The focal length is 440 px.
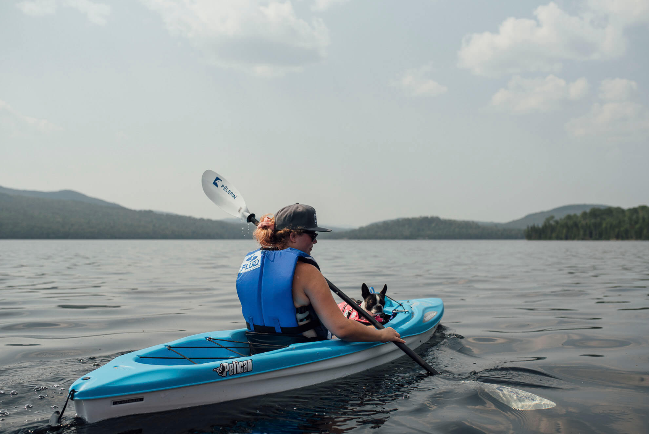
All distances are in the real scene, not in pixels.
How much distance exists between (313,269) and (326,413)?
1.25m

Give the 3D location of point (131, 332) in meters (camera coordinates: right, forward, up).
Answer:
(-3.15, 7.13, -1.89)

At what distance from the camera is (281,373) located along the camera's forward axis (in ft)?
13.7

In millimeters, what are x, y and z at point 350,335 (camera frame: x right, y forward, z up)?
(262, 4475, -1210)

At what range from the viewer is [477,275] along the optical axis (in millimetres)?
17167

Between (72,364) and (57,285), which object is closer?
(72,364)

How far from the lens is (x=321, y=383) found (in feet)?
14.9

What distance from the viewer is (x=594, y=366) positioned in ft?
17.9

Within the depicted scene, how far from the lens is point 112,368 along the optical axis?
3660 mm

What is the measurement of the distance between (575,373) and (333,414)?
3.24 metres

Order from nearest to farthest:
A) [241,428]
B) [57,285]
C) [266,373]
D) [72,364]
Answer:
[241,428], [266,373], [72,364], [57,285]

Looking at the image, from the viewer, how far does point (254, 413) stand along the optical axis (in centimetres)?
374

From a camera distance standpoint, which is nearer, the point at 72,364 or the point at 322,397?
the point at 322,397

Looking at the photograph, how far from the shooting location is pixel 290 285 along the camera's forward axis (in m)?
4.02

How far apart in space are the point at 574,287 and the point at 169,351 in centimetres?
1261

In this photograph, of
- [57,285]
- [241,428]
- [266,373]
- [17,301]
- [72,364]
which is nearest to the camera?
[241,428]

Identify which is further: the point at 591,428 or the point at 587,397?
the point at 587,397

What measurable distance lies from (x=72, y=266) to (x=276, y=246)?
770 inches

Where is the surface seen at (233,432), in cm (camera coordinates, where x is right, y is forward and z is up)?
(-69, 334, -165)

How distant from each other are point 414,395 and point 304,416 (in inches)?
49.1

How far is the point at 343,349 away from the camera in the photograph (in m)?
4.64

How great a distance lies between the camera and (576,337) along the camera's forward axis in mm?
7028

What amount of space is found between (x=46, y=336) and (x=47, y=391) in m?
3.07
